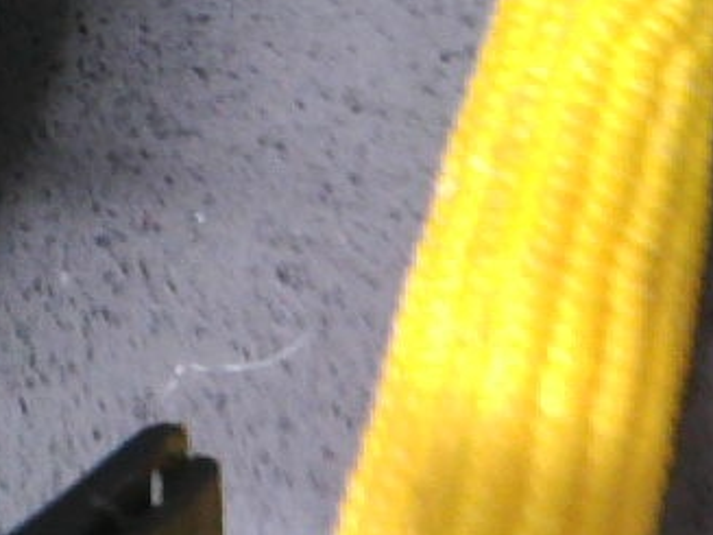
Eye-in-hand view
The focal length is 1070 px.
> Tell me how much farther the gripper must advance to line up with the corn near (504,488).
4.4 centimeters.
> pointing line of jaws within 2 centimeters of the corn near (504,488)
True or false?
false
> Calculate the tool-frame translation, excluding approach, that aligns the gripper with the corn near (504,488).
0.3 centimeters to the left and 3.1 centimeters down.
